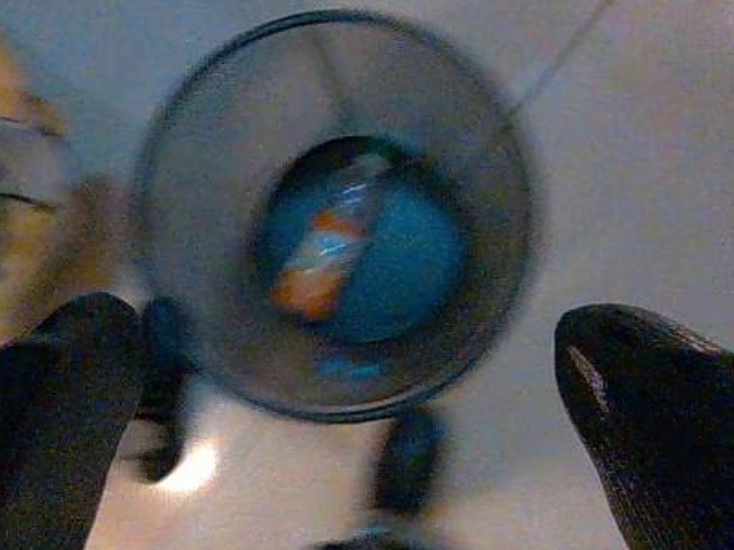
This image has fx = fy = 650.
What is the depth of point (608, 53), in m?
0.609
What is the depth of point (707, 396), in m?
0.071
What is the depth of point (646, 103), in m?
0.603
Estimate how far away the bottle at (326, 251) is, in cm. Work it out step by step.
Physical size ~ 16.9 cm
Edges: (296, 312), (377, 150)
Apparent size = sqrt((377 - 296)**2 + (312 - 150)**2) = 181 px
Depth = focal length * physical size / apparent size = 650 * 16.9 / 181 = 60.7 cm
